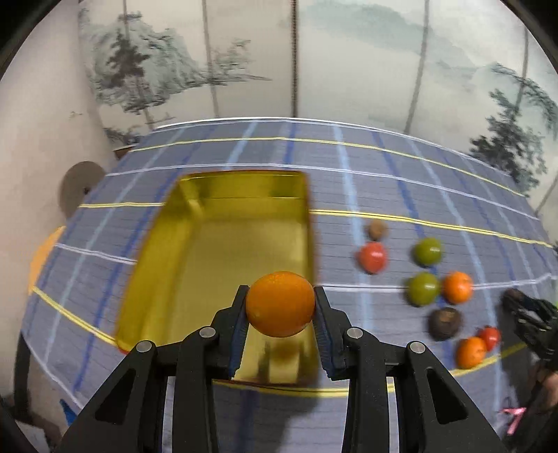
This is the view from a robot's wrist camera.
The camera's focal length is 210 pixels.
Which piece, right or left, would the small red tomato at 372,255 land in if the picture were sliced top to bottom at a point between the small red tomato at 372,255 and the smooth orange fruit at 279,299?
right
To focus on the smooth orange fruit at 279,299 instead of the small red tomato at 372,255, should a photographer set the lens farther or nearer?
nearer
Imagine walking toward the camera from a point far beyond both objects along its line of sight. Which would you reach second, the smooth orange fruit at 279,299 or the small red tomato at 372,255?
the smooth orange fruit
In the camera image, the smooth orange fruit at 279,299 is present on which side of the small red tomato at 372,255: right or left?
left
